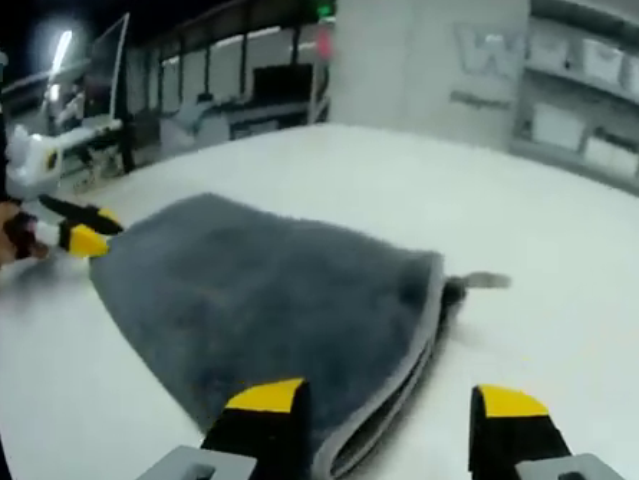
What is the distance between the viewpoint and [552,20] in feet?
4.53

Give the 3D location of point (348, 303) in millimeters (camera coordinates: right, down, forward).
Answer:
(17, 40, 187)

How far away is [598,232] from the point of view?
1.094 ft

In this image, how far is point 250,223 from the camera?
0.29 metres

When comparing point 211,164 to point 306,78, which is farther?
point 306,78

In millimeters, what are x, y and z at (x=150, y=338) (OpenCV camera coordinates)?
(-117, 63, 174)

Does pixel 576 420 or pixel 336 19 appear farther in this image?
pixel 336 19

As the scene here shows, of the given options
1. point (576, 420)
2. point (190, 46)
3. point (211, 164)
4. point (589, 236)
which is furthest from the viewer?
point (190, 46)

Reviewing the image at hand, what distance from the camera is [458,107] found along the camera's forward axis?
2215 millimetres

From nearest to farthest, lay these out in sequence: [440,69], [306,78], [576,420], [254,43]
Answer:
1. [576,420]
2. [440,69]
3. [306,78]
4. [254,43]

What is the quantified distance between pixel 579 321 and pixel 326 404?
0.739 feet

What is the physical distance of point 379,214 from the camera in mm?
374

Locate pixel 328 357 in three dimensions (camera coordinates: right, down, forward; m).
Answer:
(0.003, 0.061, 0.150)

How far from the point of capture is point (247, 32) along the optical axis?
363.0 cm

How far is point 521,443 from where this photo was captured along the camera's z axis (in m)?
0.05

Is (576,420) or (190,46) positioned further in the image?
(190,46)

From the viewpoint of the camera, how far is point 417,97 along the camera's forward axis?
93.34 inches

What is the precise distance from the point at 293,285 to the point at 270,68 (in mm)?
3902

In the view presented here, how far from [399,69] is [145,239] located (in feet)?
8.43

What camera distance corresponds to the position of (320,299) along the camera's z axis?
19.0 cm

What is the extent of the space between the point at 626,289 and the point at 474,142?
2.44m

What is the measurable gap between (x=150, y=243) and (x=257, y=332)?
0.17 meters
